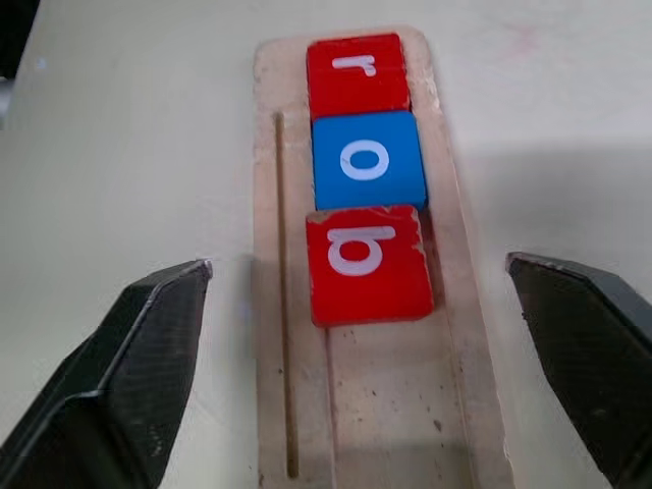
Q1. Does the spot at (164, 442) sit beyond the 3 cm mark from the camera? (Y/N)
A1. Y

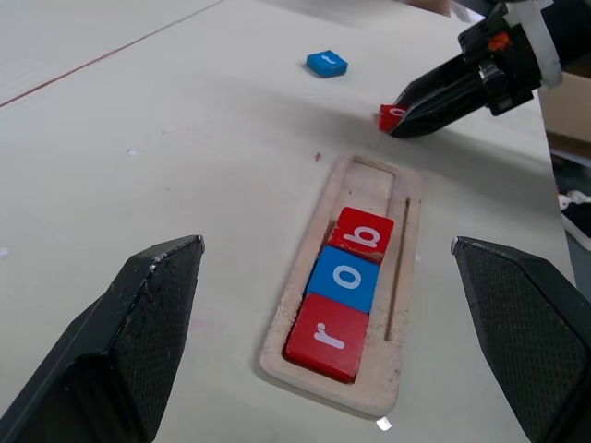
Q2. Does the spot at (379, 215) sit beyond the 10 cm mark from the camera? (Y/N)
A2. Y

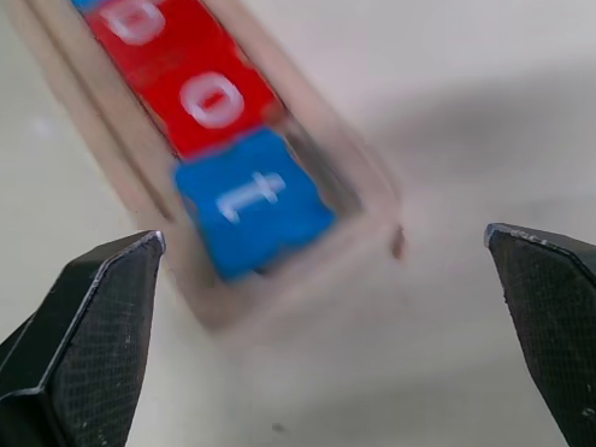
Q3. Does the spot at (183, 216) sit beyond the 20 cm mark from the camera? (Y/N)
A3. N

